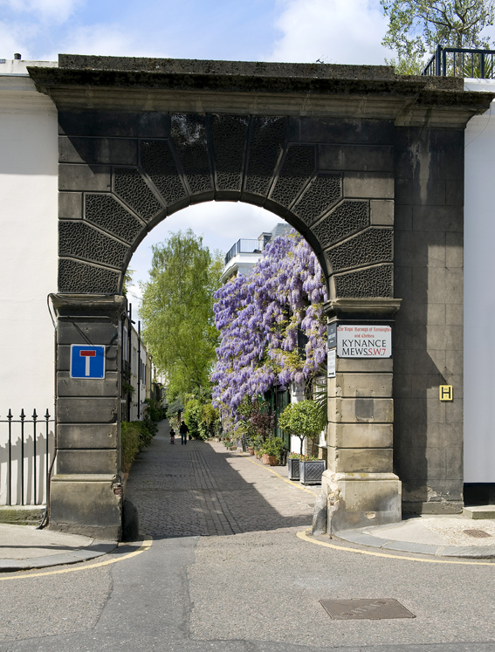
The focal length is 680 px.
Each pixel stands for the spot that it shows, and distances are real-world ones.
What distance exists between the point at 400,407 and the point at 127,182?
5482 mm

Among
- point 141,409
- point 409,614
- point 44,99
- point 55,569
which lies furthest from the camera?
point 141,409

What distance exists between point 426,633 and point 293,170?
6986 mm

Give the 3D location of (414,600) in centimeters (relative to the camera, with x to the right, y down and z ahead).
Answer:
(162, 267, 659)

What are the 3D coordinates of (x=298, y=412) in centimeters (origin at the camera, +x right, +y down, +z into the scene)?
(141, 241, 1889)

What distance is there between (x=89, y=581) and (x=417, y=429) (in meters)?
5.69

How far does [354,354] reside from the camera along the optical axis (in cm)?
1034

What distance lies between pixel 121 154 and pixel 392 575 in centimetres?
695

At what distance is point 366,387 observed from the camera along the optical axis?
1031cm

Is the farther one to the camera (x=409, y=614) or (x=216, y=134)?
(x=216, y=134)

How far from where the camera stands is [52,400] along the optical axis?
1016 centimetres

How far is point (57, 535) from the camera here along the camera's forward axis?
9.34m

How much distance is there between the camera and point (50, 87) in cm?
979

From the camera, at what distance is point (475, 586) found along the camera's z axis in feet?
23.5

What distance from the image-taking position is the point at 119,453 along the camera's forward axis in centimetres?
994

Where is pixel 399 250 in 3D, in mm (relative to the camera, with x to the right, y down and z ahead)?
(2451, -1211, 10938)

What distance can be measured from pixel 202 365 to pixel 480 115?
3518cm

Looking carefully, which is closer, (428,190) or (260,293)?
(428,190)

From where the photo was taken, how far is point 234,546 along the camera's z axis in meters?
9.48

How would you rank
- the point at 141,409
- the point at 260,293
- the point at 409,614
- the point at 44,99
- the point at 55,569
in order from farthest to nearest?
the point at 141,409 > the point at 260,293 > the point at 44,99 > the point at 55,569 > the point at 409,614

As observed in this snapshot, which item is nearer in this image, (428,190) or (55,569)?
(55,569)

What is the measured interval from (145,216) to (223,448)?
1017 inches

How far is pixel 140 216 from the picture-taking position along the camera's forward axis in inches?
403
